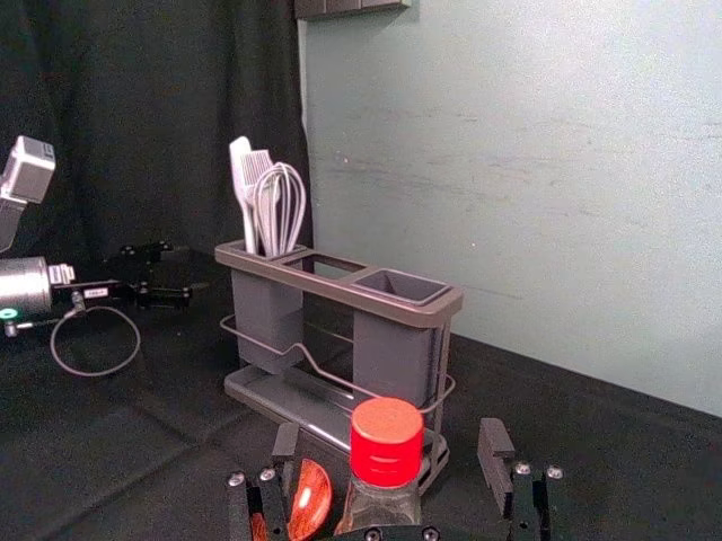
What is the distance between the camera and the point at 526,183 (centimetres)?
78.3

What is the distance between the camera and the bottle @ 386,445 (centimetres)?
16.3

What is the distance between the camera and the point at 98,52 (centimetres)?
77.3

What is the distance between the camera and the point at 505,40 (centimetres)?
73.8

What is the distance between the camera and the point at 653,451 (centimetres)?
40.2

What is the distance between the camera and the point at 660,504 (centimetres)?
34.9

